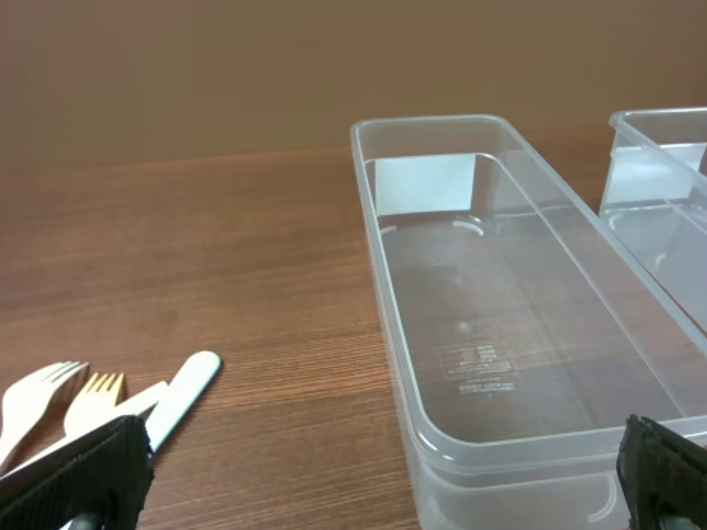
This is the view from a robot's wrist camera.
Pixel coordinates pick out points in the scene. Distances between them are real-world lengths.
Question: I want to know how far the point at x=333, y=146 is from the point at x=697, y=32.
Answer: Approx. 0.47 m

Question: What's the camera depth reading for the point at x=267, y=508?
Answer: Approx. 0.25 m

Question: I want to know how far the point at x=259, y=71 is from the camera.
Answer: Approx. 0.55 m

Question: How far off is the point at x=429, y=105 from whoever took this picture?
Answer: Approx. 0.60 m

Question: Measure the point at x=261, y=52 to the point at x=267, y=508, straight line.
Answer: Approx. 0.46 m

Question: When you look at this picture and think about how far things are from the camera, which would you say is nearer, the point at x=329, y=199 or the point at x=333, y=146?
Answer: The point at x=329, y=199

